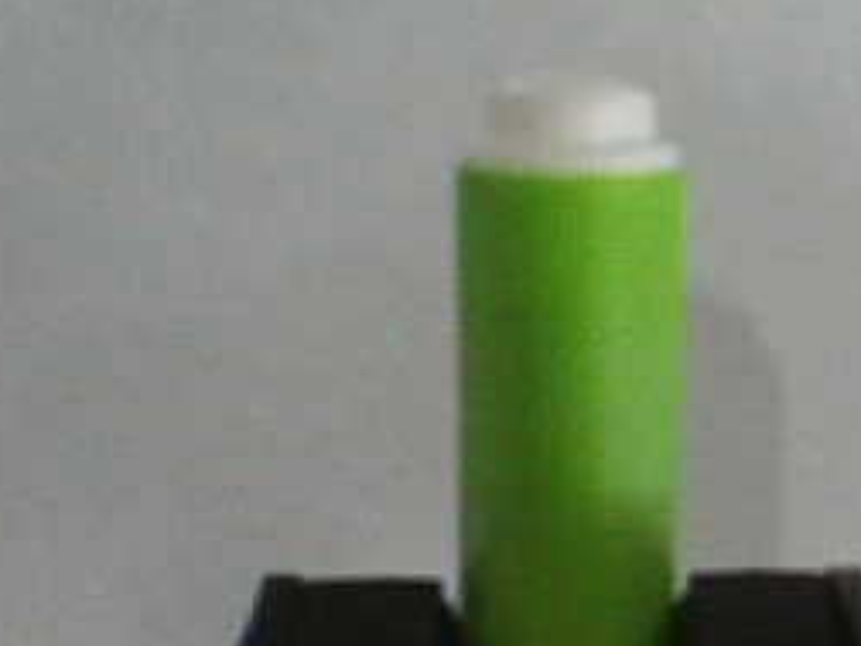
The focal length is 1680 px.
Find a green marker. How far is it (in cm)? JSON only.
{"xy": [568, 193], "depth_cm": 9.9}
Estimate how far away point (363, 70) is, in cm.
13.7
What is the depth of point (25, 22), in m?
0.137
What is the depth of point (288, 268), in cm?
13.9
